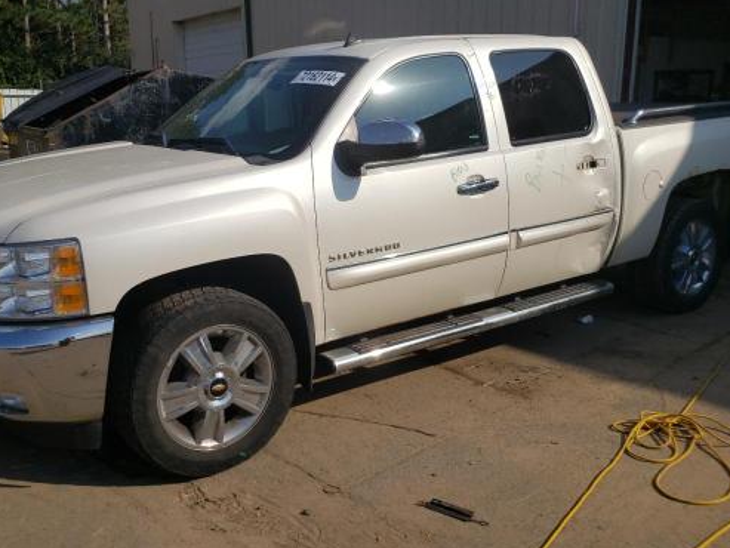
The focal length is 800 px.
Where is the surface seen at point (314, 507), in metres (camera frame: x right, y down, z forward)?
(-0.22, 1.01, 3.48)

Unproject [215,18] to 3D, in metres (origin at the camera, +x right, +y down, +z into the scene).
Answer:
(-2.98, -5.08, 15.83)

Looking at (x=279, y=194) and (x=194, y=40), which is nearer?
(x=279, y=194)

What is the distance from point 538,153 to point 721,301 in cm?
287

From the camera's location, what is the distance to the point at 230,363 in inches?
143

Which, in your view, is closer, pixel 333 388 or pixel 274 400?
pixel 274 400

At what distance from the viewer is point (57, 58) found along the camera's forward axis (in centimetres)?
3846

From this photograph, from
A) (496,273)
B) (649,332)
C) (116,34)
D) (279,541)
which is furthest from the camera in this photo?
(116,34)

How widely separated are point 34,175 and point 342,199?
1.52 metres

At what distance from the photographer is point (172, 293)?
11.4 feet

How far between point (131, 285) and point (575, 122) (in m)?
3.05

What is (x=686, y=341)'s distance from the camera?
5.64m

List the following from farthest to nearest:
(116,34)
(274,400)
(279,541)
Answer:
(116,34)
(274,400)
(279,541)

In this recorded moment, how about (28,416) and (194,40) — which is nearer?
(28,416)

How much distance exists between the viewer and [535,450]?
401 cm

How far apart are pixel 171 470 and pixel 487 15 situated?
26.5 ft

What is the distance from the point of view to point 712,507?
352 cm

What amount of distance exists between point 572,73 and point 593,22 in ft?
14.3

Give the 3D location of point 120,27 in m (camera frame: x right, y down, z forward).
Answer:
(-12.70, -12.82, 41.16)

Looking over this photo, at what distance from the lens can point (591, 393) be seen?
4731mm

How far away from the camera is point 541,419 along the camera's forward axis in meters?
4.36

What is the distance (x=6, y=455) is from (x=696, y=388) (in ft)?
12.6

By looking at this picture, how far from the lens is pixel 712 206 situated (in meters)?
6.21
